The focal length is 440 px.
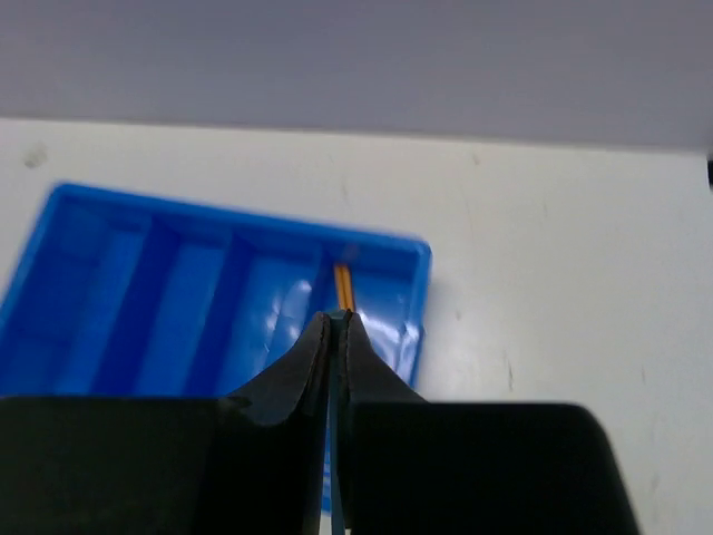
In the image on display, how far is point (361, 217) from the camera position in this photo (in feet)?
1.439

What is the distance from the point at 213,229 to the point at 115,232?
0.464 ft

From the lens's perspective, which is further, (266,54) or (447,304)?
(447,304)

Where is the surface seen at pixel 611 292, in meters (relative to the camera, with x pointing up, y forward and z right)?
(-0.016, 0.382, 0.224)

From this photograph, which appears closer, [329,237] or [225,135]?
[329,237]

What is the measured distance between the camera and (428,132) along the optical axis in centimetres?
42.8

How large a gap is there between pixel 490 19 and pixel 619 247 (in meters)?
0.231

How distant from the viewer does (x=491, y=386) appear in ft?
1.224

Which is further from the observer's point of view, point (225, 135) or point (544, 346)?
point (225, 135)

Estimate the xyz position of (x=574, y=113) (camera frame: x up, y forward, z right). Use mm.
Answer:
(136, 366, 184)

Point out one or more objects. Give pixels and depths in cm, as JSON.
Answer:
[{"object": "orange stick", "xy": [343, 284], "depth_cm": 40.3}]

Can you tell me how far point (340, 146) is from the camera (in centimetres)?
46.5

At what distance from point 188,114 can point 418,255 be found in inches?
11.91

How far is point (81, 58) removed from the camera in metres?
0.402

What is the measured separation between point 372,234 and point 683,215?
290mm

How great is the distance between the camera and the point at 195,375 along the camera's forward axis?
0.367 metres

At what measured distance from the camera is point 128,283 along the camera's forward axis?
379 millimetres

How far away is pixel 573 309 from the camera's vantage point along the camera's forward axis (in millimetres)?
382
